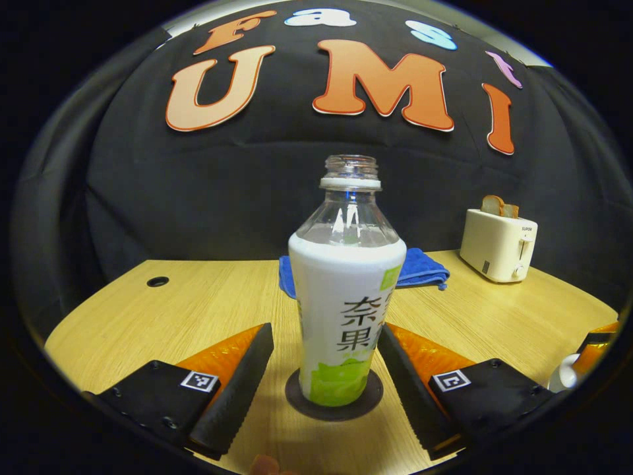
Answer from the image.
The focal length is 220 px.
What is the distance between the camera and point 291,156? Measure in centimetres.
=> Roughly 44.6 cm
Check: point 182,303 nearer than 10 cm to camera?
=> No
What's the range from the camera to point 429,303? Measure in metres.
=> Roughly 0.298 m
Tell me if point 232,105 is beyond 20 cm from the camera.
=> Yes
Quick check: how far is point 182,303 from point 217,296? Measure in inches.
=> Roughly 2.7 in
